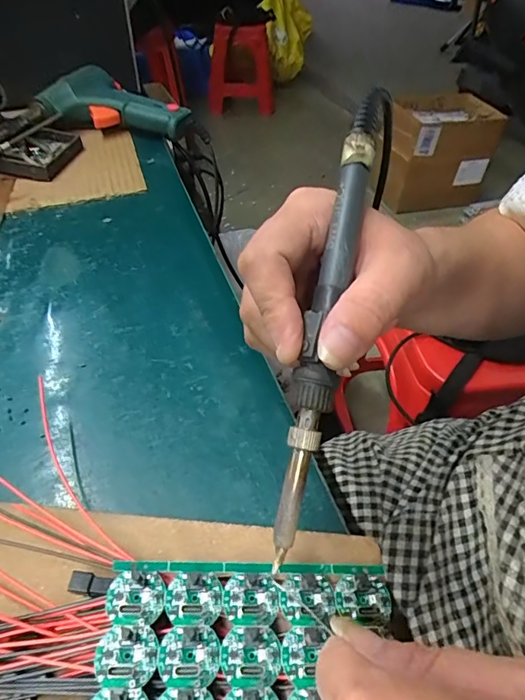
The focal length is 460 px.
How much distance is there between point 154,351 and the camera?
28.5cm

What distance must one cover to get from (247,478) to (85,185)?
0.323 metres

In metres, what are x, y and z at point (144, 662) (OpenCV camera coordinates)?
(-0.042, 0.110, 0.160)

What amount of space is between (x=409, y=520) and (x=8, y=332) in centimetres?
30.0

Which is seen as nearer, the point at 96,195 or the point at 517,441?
the point at 517,441

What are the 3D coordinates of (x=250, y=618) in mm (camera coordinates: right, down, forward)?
(-4, 101, 172)

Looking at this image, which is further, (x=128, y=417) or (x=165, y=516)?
(x=128, y=417)

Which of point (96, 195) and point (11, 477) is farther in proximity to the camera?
point (96, 195)

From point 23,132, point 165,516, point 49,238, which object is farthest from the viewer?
point 23,132

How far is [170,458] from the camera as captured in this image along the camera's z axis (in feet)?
0.774

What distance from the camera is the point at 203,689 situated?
0.156m

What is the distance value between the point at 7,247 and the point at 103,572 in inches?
11.21

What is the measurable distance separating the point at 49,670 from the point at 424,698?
0.135 m

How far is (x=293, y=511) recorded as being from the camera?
177 mm

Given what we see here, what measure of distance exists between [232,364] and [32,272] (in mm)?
181

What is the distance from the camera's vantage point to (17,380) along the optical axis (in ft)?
0.892

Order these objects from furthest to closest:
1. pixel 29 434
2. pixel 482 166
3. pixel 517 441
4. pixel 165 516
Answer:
pixel 482 166, pixel 517 441, pixel 29 434, pixel 165 516

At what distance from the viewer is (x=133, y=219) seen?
1.261 ft

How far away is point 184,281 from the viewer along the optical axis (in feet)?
1.091

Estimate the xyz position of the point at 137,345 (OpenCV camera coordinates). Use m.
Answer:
(-0.079, -0.003, 0.290)

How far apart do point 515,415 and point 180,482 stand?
10.53 inches

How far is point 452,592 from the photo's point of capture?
0.975 ft

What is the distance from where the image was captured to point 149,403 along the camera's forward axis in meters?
0.259
